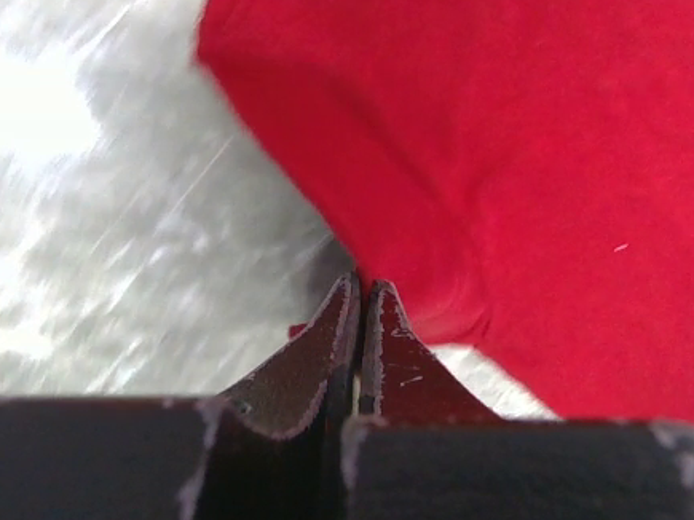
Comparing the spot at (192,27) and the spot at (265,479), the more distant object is the spot at (192,27).
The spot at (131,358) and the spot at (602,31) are 27.8 centimetres apart.
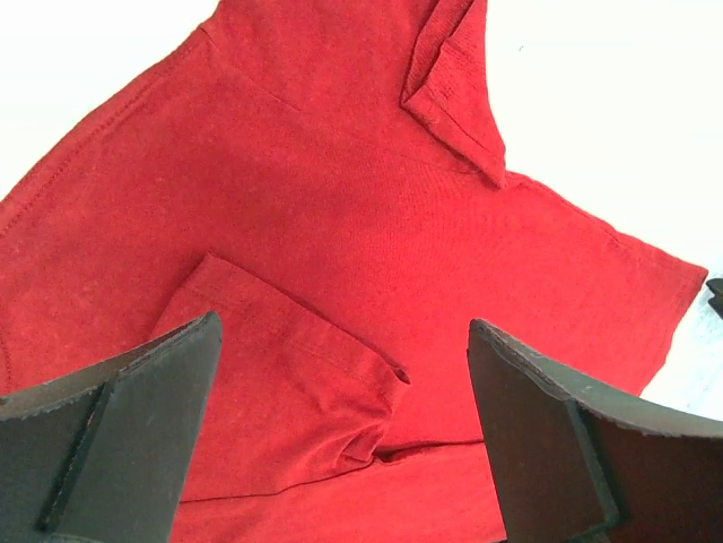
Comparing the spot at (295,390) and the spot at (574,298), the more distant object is the spot at (574,298).
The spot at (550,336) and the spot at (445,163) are 21.9 centimetres apart.
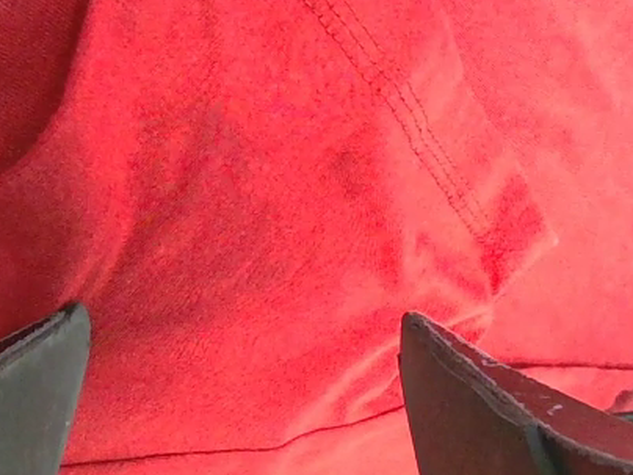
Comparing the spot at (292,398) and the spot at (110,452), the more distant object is the spot at (292,398).
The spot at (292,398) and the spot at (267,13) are 11.6 centimetres apart.
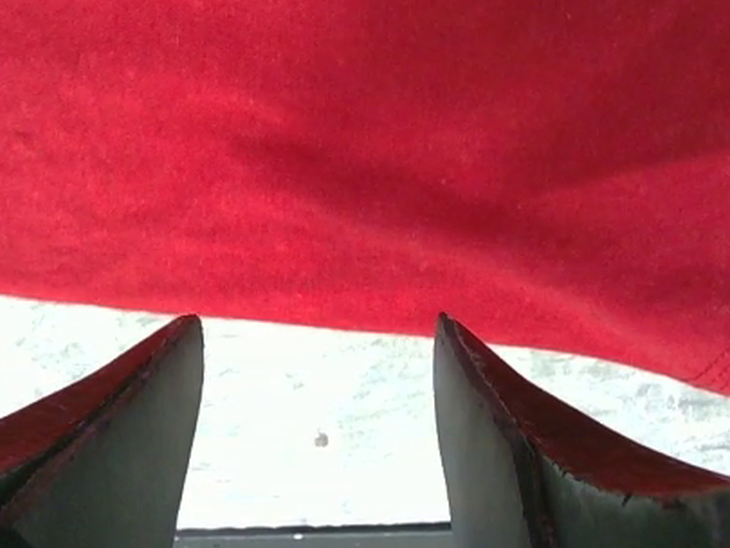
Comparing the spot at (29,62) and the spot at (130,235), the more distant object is the spot at (130,235).
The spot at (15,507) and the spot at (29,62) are 12.2 centimetres apart.
